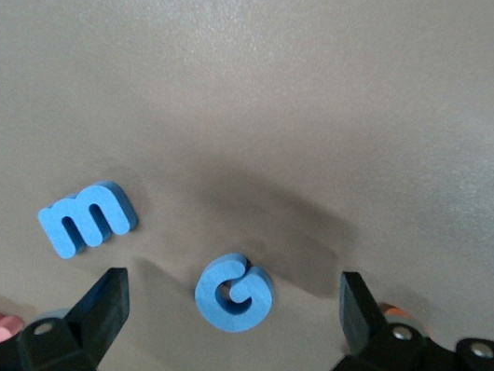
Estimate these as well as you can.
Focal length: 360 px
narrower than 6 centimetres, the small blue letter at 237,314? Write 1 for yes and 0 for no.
1
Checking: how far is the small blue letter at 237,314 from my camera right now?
15.2 centimetres.
